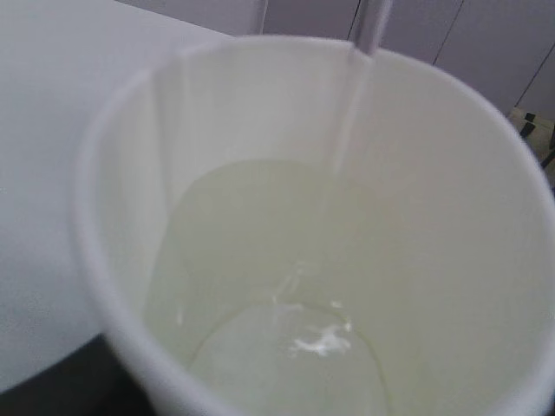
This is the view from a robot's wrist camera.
Please report the distance between the lens and the surface at (549, 113). In cm, please. Answer in a sentence.
Answer:
Its depth is about 192.6 cm.
How far off is the surface at (408, 22) from whoever took this picture (cm)? Tell me briefly.
Answer:
Maybe 172.2 cm.
If I'm looking through this camera, how far away is the surface at (50, 227) (cm)? Tell me briefly.
Answer:
Close to 24.6 cm.
Can you tell how far the surface at (107, 98) is from the camera (cm)? Tell me briefly.
Answer:
Roughly 36.3 cm.
What is the distance between the camera and the surface at (101, 16) (cm)? Tell me briefly.
Answer:
Maybe 48.6 cm.
